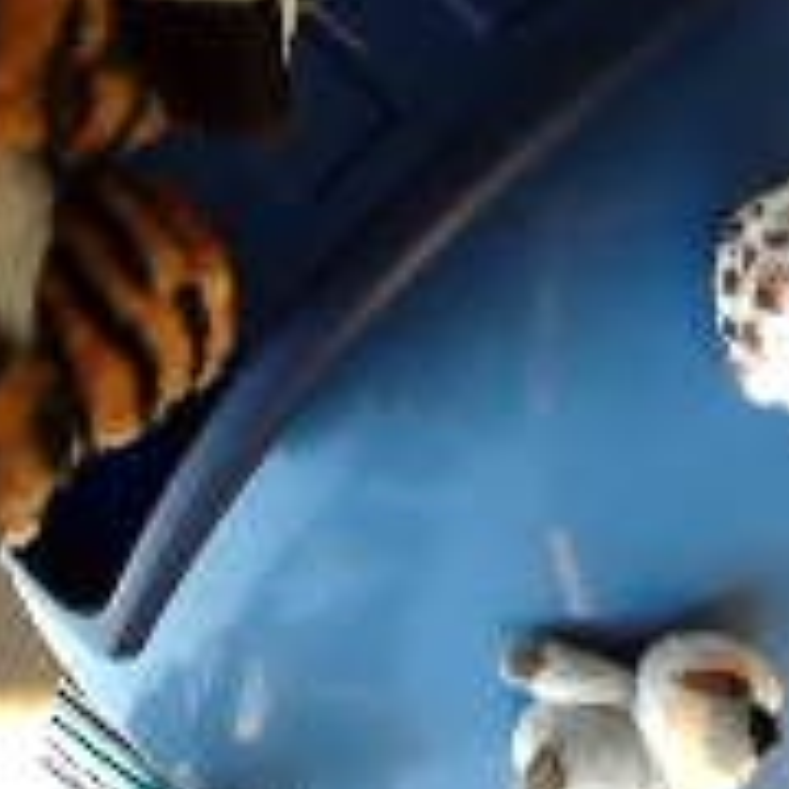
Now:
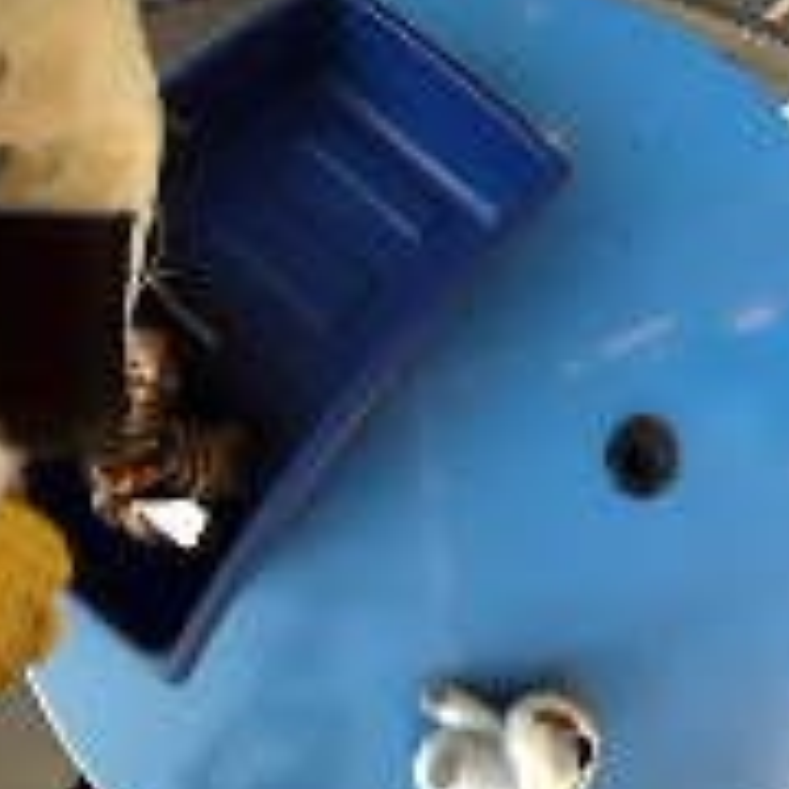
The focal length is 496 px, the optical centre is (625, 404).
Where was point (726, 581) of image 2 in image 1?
out of view
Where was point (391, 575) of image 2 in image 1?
[528, 457]
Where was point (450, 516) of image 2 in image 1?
[642, 375]
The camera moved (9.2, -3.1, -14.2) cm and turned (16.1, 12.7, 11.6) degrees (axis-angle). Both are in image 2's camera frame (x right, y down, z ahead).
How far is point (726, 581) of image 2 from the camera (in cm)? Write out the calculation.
In image 1: out of view, so can't triangulate
Estimated depth ≈ 46.5 cm
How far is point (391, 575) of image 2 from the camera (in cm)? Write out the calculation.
In image 1: (528, 457)
Lens distortion: too large to triangulate
Estimated depth ≈ 32.0 cm
